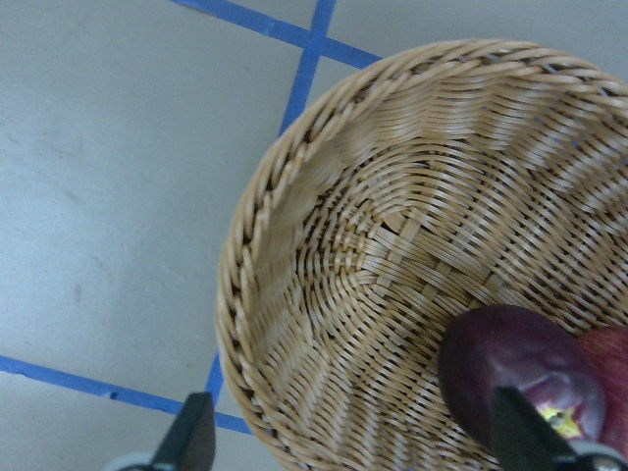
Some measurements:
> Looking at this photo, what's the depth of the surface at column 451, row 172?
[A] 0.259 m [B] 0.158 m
[A]
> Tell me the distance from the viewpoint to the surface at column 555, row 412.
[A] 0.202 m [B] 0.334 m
[A]
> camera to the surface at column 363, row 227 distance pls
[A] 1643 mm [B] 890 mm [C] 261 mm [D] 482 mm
[C]
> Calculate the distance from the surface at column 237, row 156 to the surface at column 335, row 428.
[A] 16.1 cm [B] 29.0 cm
[A]
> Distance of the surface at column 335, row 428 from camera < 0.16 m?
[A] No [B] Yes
[A]
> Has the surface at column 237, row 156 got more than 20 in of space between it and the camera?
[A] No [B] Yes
[A]
